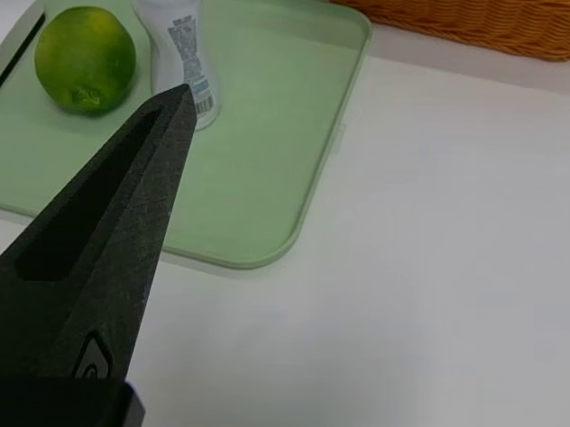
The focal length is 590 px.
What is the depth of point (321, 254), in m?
0.364
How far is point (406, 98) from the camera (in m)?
0.464
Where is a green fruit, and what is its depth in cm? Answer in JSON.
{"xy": [86, 50], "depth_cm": 39.1}
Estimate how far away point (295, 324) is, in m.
0.332
